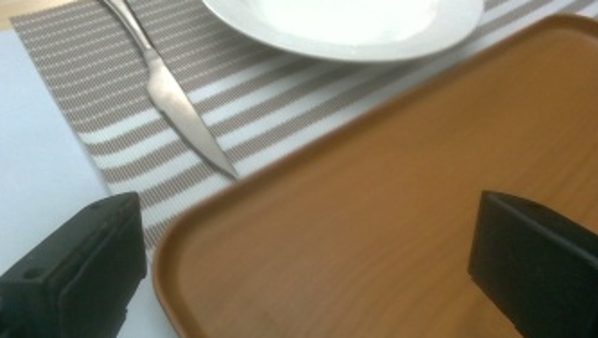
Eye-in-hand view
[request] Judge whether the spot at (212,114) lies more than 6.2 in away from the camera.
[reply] Yes.
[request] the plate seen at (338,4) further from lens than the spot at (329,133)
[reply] Yes.
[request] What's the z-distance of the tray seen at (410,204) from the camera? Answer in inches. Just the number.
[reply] 8.2
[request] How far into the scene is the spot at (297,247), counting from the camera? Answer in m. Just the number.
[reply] 0.186
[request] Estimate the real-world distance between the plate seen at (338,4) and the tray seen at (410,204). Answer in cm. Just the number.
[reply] 19.0
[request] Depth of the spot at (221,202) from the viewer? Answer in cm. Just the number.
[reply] 18.9
